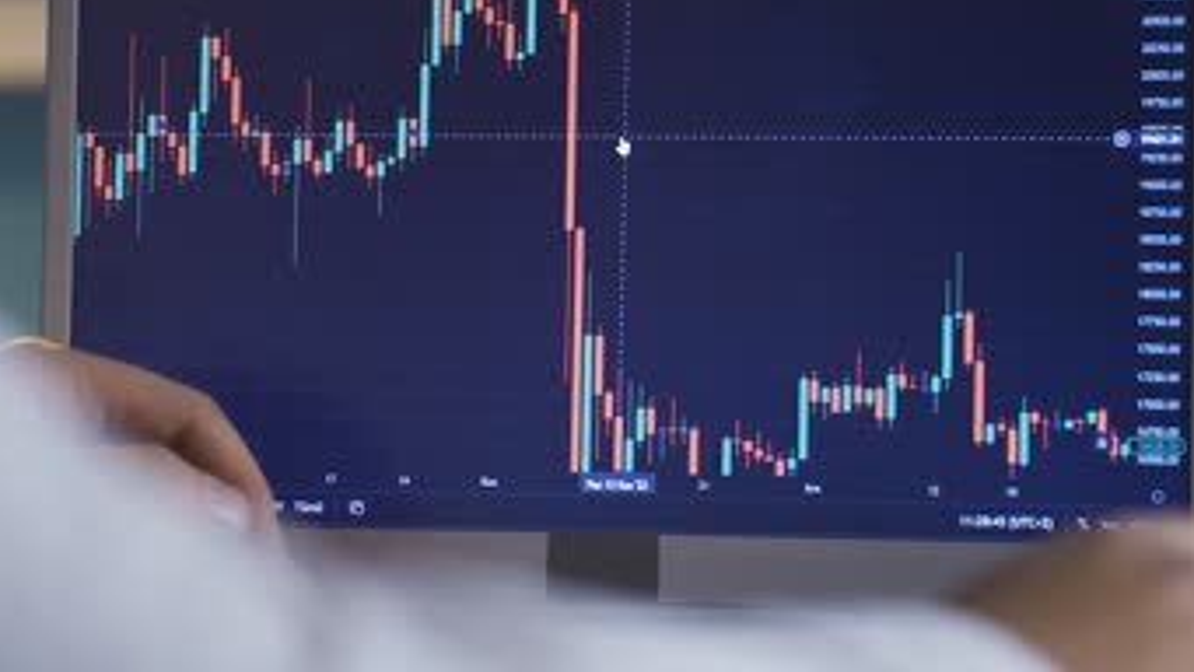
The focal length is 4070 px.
Please tell me the depth of the monitor stand at (x=604, y=561) as seen from the camera. (in m) Number only.
=> 1.86
